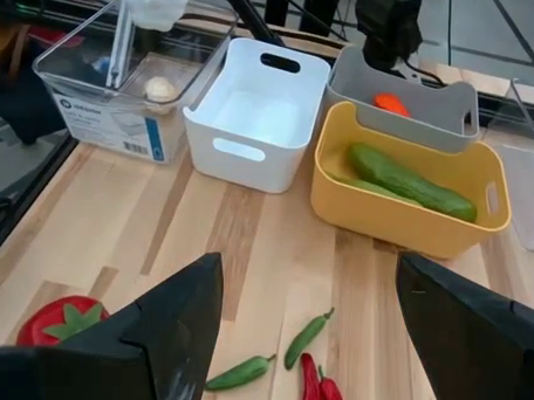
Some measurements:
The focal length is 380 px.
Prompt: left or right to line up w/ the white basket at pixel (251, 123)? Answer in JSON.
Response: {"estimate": "left"}

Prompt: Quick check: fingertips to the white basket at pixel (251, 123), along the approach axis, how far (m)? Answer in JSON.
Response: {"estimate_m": 0.439}

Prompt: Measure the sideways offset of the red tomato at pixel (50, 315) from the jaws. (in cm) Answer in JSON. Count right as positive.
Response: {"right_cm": -17.0}

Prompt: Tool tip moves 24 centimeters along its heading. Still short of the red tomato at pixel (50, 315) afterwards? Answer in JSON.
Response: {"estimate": false}

